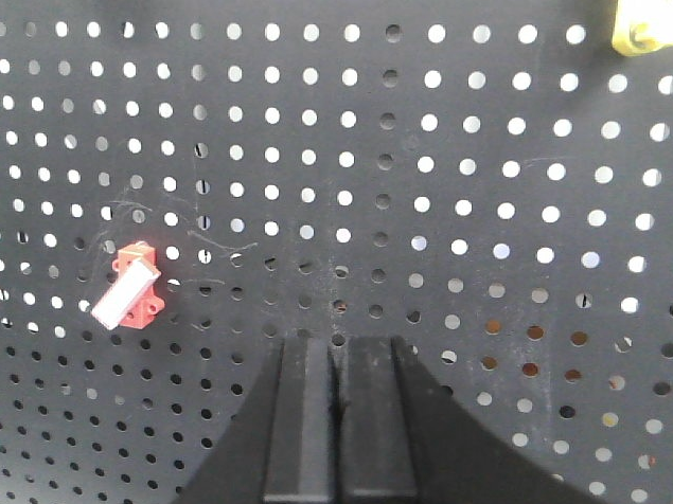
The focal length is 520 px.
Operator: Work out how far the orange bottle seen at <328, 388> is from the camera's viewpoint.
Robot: Not in view
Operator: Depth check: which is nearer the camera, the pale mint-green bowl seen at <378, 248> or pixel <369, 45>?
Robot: No pale mint-green bowl visible
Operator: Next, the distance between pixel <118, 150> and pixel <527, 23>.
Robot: 17.7cm
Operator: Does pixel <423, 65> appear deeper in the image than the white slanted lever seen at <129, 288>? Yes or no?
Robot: No
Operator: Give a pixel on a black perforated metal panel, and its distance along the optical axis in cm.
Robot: <421, 211>, 21.3cm
